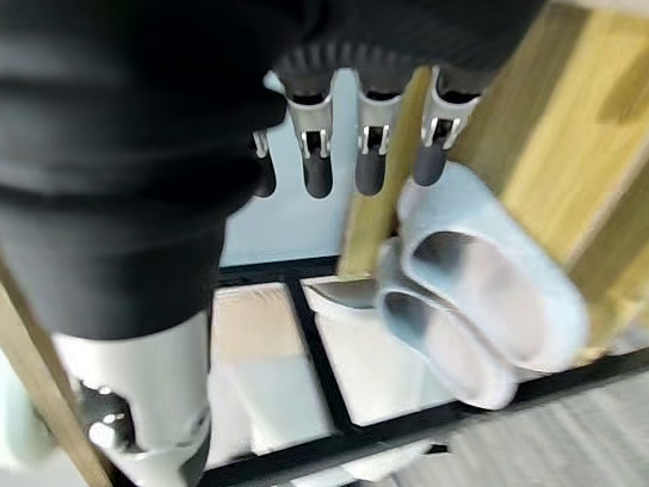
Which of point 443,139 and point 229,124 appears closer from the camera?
point 229,124

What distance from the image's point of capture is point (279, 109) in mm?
62

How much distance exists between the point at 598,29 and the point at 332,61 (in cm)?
29.9

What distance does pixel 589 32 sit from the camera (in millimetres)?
281

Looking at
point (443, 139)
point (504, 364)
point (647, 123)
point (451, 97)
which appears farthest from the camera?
point (504, 364)

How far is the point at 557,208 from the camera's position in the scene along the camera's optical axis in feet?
1.019

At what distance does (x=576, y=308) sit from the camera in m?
0.281

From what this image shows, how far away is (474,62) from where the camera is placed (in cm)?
7.6

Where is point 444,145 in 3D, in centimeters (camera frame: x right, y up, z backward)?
(4.9, 4.0, -15.9)

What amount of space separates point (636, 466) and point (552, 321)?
0.643 m

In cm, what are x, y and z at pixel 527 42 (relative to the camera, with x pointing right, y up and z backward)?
(16.5, 16.3, -32.8)

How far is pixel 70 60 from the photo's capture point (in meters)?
0.038

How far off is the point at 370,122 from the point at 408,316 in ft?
1.087

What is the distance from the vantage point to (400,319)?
1.439ft

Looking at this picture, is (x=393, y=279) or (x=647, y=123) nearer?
(x=647, y=123)

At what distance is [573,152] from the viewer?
29.8cm

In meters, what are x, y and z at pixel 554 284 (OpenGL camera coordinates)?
(0.171, -0.031, -0.289)

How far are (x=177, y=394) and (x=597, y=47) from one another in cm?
34.2

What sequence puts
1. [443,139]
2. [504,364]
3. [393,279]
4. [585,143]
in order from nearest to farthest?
[443,139] → [585,143] → [504,364] → [393,279]

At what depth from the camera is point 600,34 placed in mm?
274

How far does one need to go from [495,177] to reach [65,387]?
0.374 m

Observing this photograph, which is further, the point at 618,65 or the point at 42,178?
the point at 618,65

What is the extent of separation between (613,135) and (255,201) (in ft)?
1.036
